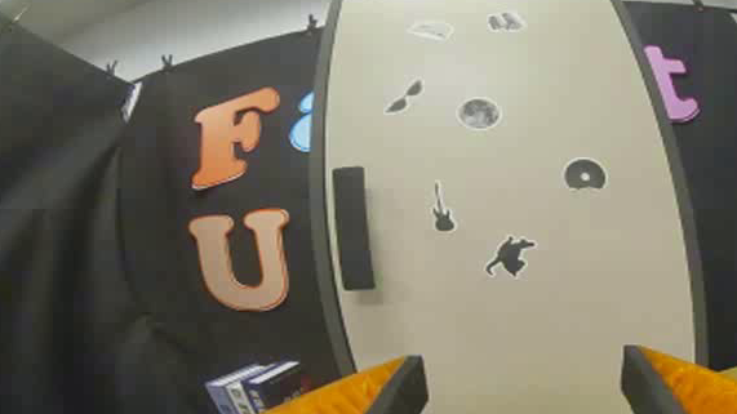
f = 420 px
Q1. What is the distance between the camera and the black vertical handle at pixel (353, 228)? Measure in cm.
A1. about 41.4 cm

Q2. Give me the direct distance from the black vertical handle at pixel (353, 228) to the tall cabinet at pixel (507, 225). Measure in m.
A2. about 0.151 m

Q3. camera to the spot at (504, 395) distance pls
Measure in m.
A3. about 0.374 m

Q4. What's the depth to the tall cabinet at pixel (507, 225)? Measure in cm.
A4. about 39.2 cm

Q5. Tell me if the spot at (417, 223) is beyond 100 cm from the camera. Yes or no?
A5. no

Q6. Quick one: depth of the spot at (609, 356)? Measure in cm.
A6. about 34.9 cm

